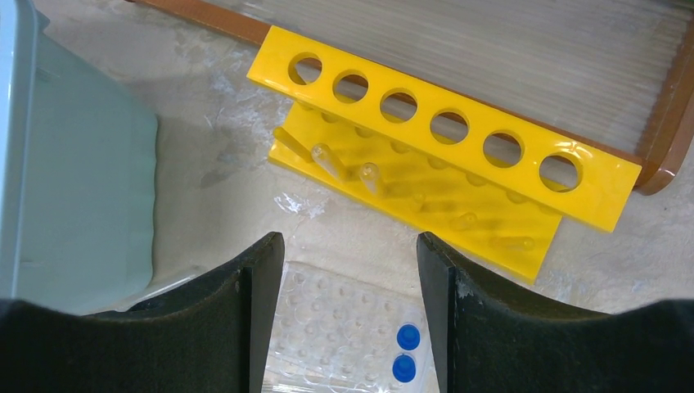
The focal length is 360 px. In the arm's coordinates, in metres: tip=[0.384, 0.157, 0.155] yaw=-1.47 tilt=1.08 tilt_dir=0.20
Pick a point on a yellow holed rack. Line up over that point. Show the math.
Yellow holed rack: pixel (425, 178)
Going straight down, the gripper lands at: (382, 250)
Gap right in the image ~ 0.036 m
Gap up in the image ~ 0.055 m
Image right, in the arm's axes = (cos(yaw), sin(yaw)) = (cos(-1.47), sin(-1.47)) = (0.101, -0.995)
Image up, in the arm's axes = (-sin(yaw), cos(yaw)) = (0.995, 0.101)
Move = gap right * image right + gap up * image up = 0.036 * (0.101, -0.995) + 0.055 * (0.995, 0.101) = (0.058, -0.030) m
Target = tip + move = (0.384, 0.157) + (0.058, -0.030) = (0.442, 0.127) m
Length of the move = sqrt(0.058**2 + (-0.030)**2) = 0.065 m
Lined up to begin with (within 0.02 m)? 0.065 >= 0.02, so no
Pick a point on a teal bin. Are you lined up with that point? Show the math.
Teal bin: pixel (78, 128)
Going straight down, the gripper lands at: (382, 250)
Gap right in the image ~ -0.187 m
Gap up in the image ~ 0.075 m
Image right, in the arm's axes = (cos(yaw), sin(yaw)) = (cos(-1.47), sin(-1.47)) = (0.101, -0.995)
Image up, in the arm's axes = (-sin(yaw), cos(yaw)) = (0.995, 0.101)
Move = gap right * image right + gap up * image up = -0.187 * (0.101, -0.995) + 0.075 * (0.995, 0.101) = (0.056, 0.194) m
Target = tip + move = (0.384, 0.157) + (0.056, 0.194) = (0.440, 0.351) m
Length of the move = sqrt(0.056**2 + 0.194**2) = 0.202 m
Lined up (within 0.02 m)? 0.202 >= 0.02, so no
